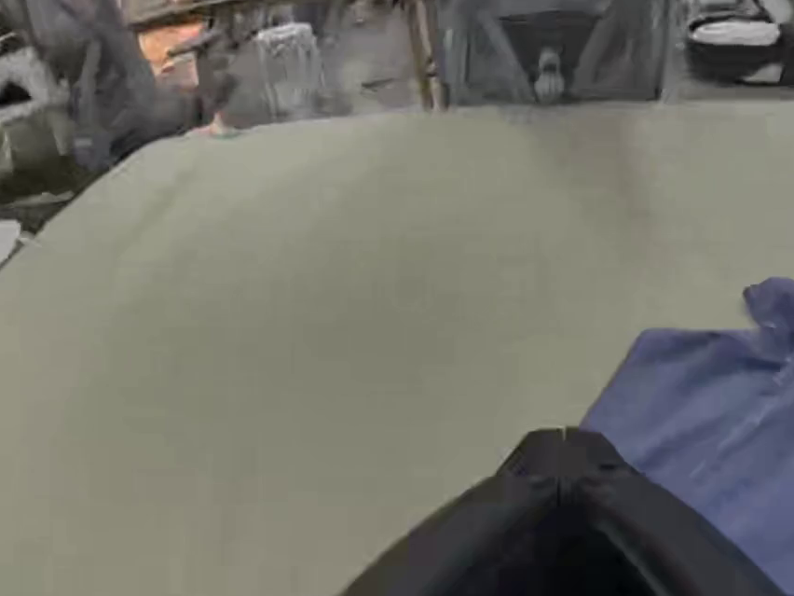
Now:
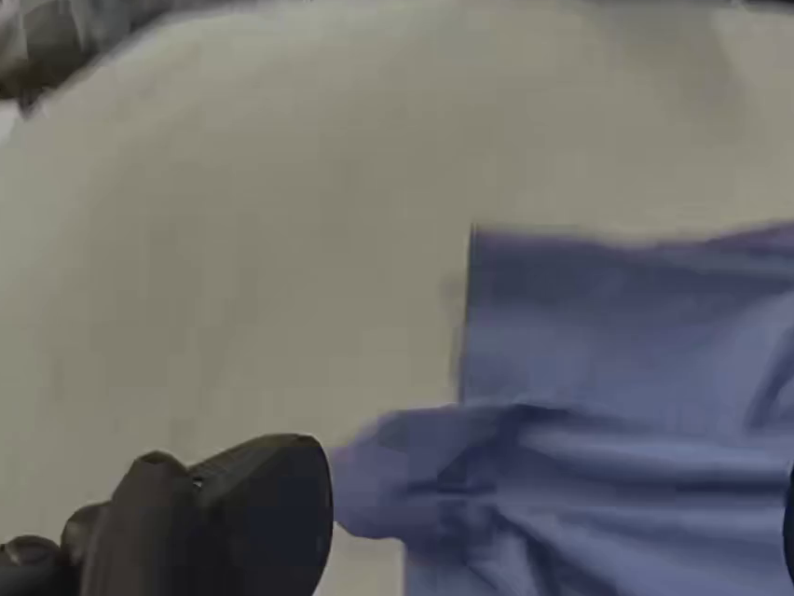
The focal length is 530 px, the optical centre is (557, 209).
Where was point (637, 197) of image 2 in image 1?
[554, 310]
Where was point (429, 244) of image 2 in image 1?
[395, 363]
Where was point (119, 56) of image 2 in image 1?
[107, 187]
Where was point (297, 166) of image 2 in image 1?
[286, 301]
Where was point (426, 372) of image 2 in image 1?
[400, 458]
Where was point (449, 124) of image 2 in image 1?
[405, 257]
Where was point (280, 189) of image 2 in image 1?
[275, 322]
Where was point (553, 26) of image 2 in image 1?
[491, 150]
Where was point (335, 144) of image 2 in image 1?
[315, 280]
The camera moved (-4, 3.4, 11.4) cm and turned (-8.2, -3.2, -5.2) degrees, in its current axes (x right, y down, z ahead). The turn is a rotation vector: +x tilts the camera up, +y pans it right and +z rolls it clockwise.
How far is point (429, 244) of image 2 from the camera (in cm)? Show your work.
Match in image 1: (395, 363)
Lens distortion: too large to triangulate
Depth ≈ 34.0 cm
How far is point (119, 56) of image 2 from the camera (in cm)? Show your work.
Match in image 1: (107, 187)
Lens distortion: too large to triangulate
Depth ≈ 71.6 cm
